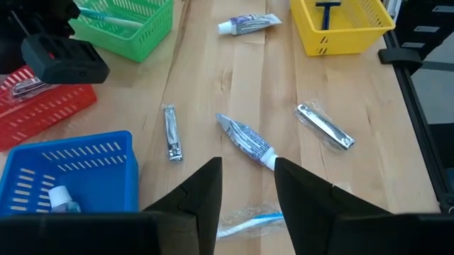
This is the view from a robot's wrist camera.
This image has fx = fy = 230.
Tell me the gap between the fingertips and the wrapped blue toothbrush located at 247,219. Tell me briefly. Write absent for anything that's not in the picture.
Estimated at 5.9 inches.
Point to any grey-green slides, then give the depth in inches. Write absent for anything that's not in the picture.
absent
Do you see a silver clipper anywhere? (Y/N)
Y
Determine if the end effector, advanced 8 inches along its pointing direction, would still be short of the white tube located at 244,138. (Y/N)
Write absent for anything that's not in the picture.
N
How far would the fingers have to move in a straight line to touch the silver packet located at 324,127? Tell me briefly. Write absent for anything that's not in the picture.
Distance is 8.1 inches.
